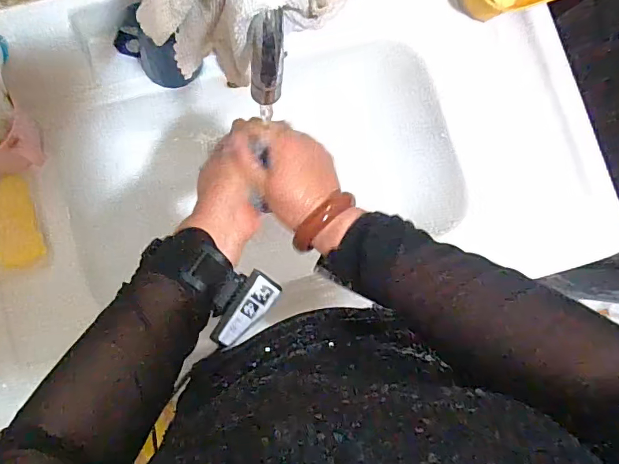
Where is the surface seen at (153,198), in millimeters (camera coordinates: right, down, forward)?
(-217, -47, 595)

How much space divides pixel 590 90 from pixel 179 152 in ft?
2.20

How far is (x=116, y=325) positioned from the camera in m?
0.33

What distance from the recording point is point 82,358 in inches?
12.15

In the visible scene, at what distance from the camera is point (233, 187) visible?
39.0 centimetres

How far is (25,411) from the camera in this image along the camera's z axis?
0.28 metres

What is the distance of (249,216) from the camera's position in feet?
1.34

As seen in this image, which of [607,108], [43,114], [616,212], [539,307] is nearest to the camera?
[539,307]

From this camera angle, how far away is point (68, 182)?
51.9cm

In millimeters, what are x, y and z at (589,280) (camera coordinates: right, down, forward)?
(505, 87, 934)

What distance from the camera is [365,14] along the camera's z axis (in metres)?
0.67

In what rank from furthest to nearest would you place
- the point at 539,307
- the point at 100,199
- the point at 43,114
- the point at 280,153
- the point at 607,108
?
1. the point at 607,108
2. the point at 100,199
3. the point at 43,114
4. the point at 280,153
5. the point at 539,307

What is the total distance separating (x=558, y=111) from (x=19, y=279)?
0.69m

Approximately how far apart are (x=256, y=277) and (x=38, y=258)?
0.31 metres

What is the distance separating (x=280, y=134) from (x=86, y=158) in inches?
11.55

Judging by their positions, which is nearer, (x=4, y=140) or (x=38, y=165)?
(x=4, y=140)

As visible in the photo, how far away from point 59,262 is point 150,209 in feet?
0.45

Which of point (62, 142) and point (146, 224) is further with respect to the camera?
point (146, 224)

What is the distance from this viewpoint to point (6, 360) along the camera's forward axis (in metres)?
0.47

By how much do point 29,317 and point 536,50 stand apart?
2.302 ft

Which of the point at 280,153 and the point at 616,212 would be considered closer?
the point at 280,153

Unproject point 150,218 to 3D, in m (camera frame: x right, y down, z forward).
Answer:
(-0.221, -0.019, 0.596)

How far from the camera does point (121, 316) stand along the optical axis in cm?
33.0
